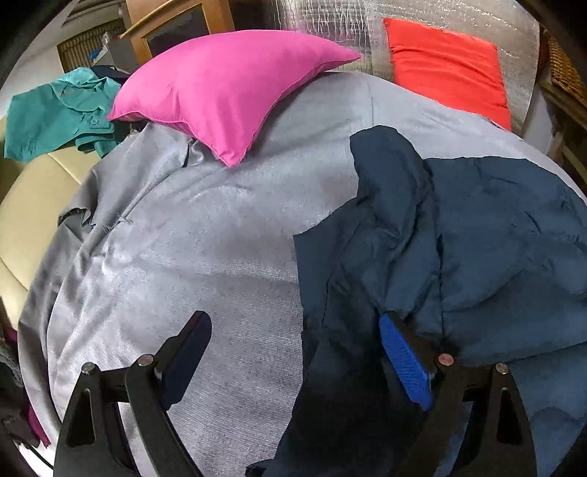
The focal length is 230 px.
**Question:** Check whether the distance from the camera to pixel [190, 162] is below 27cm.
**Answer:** no

